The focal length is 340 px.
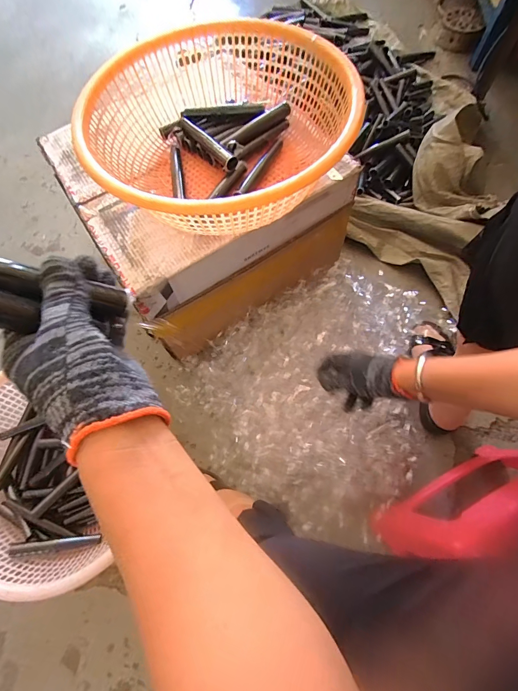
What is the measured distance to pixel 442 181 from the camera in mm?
823

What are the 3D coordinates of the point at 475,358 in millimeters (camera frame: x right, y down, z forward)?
(239, 15, 386)

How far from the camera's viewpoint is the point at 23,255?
86.5 cm

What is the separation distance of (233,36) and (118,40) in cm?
106.0

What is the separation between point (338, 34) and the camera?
3.556 ft

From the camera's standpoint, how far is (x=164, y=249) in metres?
0.53

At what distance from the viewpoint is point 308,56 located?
53.0 cm

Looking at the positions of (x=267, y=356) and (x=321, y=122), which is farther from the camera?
(x=267, y=356)

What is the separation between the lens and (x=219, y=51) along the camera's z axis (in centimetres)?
57.4

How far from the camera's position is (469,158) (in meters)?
0.80

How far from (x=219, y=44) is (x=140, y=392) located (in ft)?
2.12

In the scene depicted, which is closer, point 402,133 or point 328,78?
point 328,78

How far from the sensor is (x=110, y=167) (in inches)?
20.24

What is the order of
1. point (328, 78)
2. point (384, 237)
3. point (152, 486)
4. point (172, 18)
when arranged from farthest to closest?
point (172, 18) > point (384, 237) > point (328, 78) > point (152, 486)

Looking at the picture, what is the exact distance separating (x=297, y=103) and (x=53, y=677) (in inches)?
42.59

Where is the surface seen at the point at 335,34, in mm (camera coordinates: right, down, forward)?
(243, -1002, 1083)

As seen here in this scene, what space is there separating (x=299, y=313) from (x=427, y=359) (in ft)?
1.02

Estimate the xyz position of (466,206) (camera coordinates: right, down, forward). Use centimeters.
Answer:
(47.5, -32.0, 79.0)

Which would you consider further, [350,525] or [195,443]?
[195,443]

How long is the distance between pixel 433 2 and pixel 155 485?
1.86 meters

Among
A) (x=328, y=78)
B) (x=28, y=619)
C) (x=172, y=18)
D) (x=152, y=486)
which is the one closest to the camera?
(x=152, y=486)

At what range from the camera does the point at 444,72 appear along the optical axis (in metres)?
1.09

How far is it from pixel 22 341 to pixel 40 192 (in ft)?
3.39
